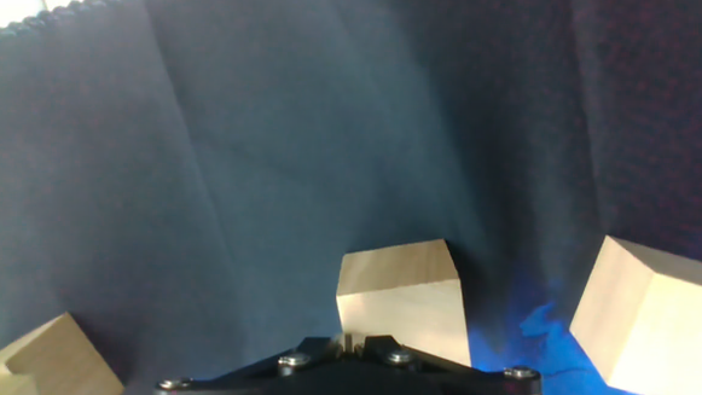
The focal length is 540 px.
The distance between the lens and the surface at (65, 13) is 29.1 centimeters.
The surface at (532, 33) sits 28.2 centimeters from the camera.
In camera coordinates, the surface at (178, 180) has a depth of 31.0 centimeters.
The distance between the camera and the surface at (578, 126) comes out to 29.3 centimeters.
The depth of the surface at (305, 67) is 29.2 centimeters.
